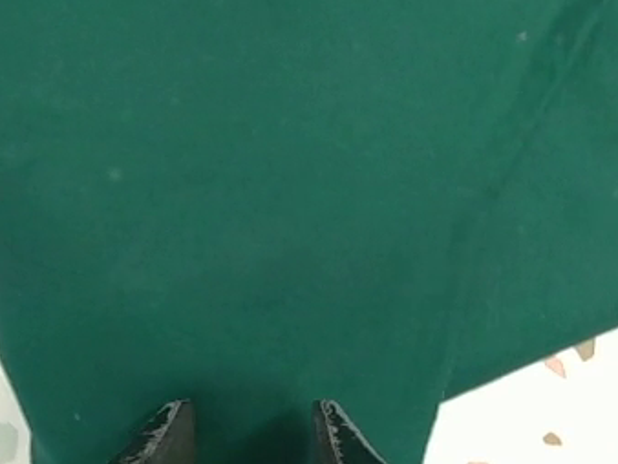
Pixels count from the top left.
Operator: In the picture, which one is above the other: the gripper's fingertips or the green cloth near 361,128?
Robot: the green cloth near 361,128
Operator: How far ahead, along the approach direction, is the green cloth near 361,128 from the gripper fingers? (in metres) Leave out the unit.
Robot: 0.094
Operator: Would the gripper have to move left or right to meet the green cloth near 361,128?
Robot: right
